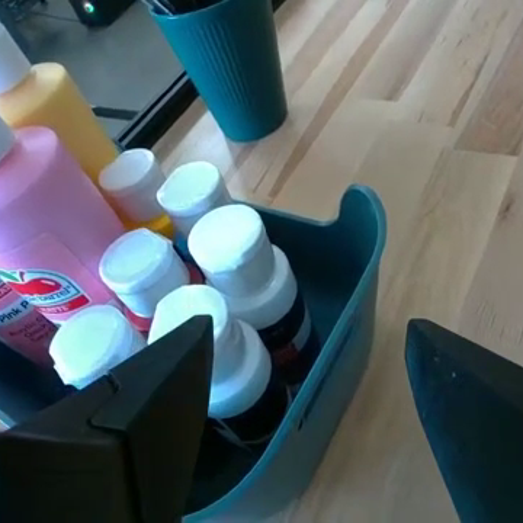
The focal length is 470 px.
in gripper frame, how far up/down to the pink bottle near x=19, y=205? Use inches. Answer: 0.9in up
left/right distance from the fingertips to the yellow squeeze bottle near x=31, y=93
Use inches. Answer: 4.2in left
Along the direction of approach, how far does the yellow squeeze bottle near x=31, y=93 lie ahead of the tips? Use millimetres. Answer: around 104mm
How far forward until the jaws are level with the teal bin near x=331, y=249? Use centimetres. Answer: around 11.6cm
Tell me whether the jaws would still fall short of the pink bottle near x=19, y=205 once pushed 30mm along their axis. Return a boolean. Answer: true
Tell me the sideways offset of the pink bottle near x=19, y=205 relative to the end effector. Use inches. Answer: 3.5in left
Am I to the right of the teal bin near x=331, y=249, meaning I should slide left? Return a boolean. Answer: false
